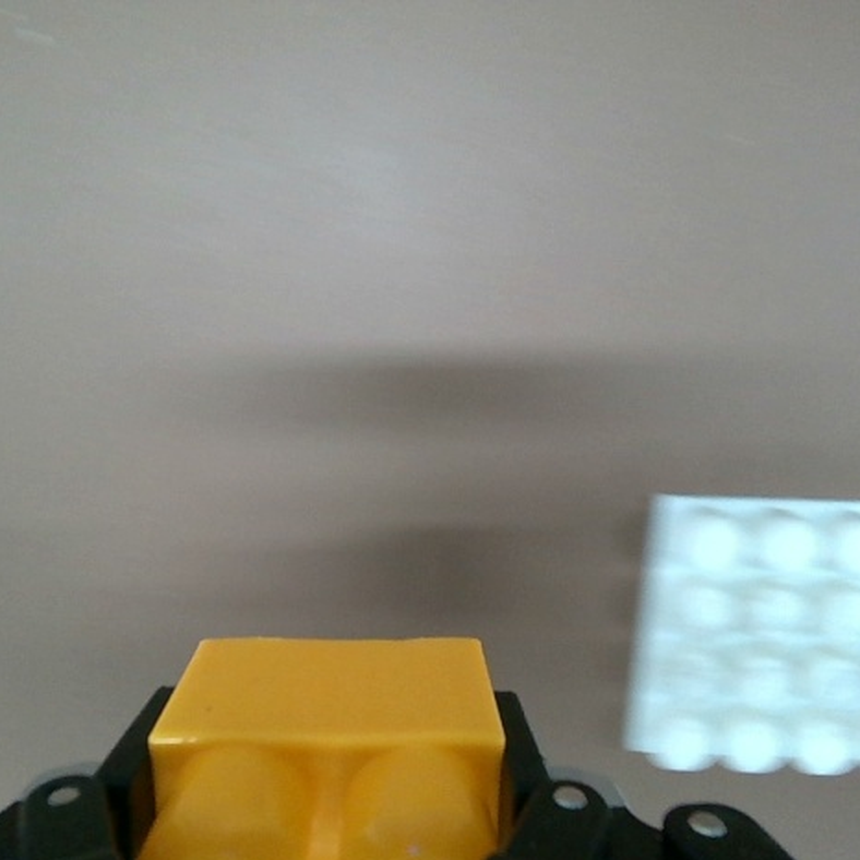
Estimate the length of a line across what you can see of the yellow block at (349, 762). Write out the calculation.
Real span ≈ 6.2 cm
Opposite edges: (152, 762), (501, 762)
Apparent span = 501 - 152 = 349 px
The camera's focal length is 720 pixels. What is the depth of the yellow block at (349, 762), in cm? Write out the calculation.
Depth = focal length × real span / apparent span = 720 × 6.2 / 349 = 12.8 cm
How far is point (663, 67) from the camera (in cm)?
27.0
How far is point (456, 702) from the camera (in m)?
0.136
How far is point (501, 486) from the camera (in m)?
0.313
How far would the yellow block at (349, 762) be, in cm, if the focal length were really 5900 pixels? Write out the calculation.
Depth = focal length × real span / apparent span = 5900 × 6.2 / 349 = 104.8 cm
